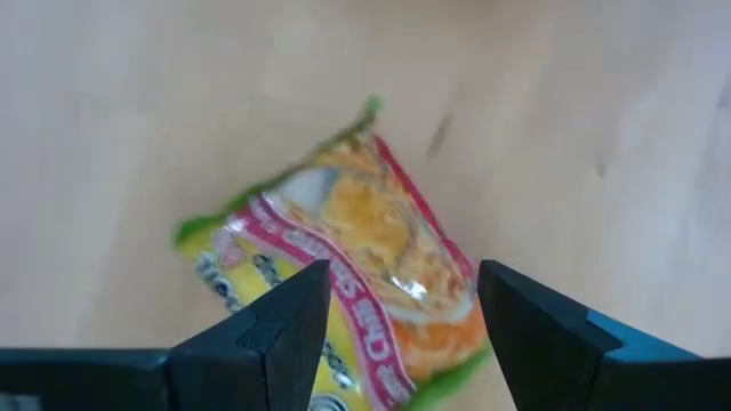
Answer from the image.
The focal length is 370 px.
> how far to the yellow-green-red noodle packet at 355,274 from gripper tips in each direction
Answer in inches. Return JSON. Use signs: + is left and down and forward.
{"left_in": 0.6, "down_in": 0.9, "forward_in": 1.5}
